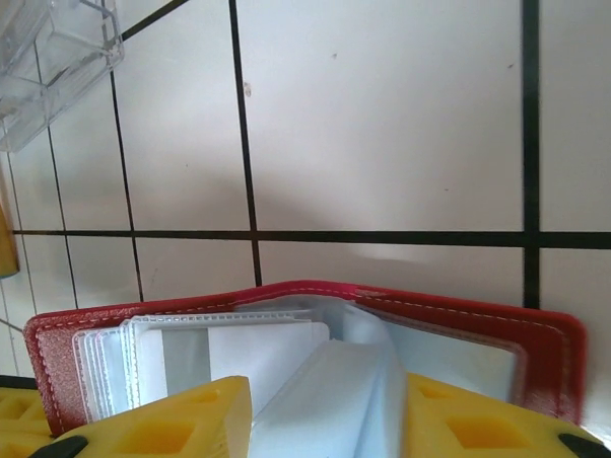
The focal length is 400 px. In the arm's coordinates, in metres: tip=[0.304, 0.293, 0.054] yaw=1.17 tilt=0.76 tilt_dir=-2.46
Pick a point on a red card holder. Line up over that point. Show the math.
Red card holder: pixel (550, 338)
Where the gripper would land: (383, 355)
Offset right in the image ≈ 0.040 m
Offset up in the image ≈ 0.010 m
Image right, in the arm's axes = (cos(yaw), sin(yaw)) = (cos(1.17), sin(1.17)) = (0.390, 0.921)
Image up, in the arm's axes = (-sin(yaw), cos(yaw)) = (-0.921, 0.390)
Move = offset right × image right + offset up × image up = 0.040 × (0.390, 0.921) + 0.010 × (-0.921, 0.390) = (0.006, 0.041) m
New position = tip + move = (0.304, 0.293) + (0.006, 0.041) = (0.310, 0.334) m
Distance to move = √(0.006² + 0.041²) = 0.041 m
Already lined up (within 0.02 m)? 0.041 ≥ 0.02, so no
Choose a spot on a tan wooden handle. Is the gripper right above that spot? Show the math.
Tan wooden handle: pixel (2, 248)
Where the gripper would land: (383, 355)
Offset right in the image ≈ -0.384 m
Offset up in the image ≈ 0.004 m
Image right, in the arm's axes = (cos(yaw), sin(yaw)) = (cos(1.17), sin(1.17)) = (0.390, 0.921)
Image up, in the arm's axes = (-sin(yaw), cos(yaw)) = (-0.921, 0.390)
Move = offset right × image right + offset up × image up = -0.384 × (0.390, 0.921) + 0.004 × (-0.921, 0.390) = (-0.153, -0.352) m
New position = tip + move = (0.304, 0.293) + (-0.153, -0.352) = (0.151, -0.059) m
Distance to move = √((-0.153)² + (-0.352)²) = 0.384 m
Lined up (within 0.02 m)? 0.384 ≥ 0.02, so no
